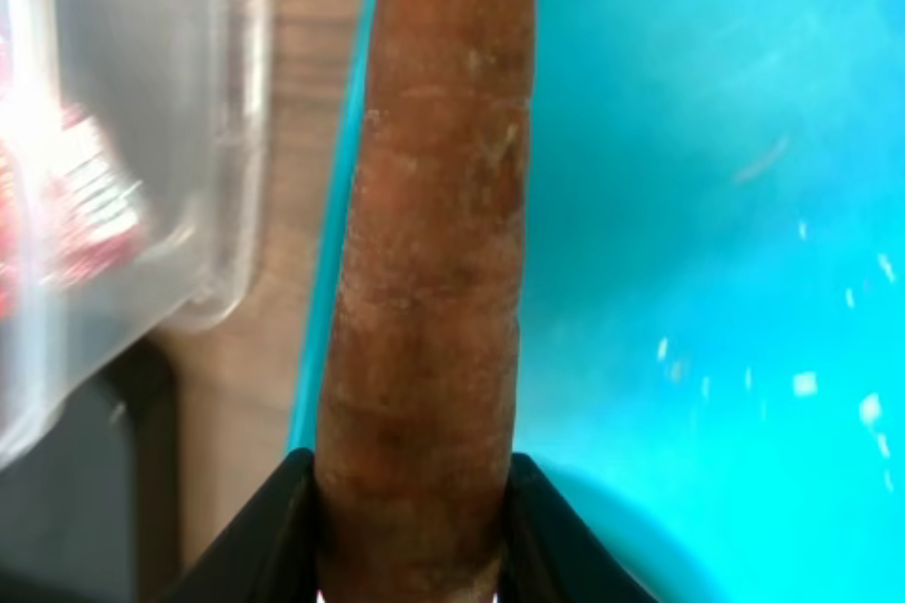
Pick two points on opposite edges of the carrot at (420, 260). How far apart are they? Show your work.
Physical span ≈ 2.5 cm
Edges: (344, 255), (520, 268)
Span in pixels = √((520 − 344)² + (268 − 255)²) = 176 px
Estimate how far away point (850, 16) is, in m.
0.17
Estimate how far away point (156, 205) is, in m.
0.23
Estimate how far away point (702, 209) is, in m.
0.19
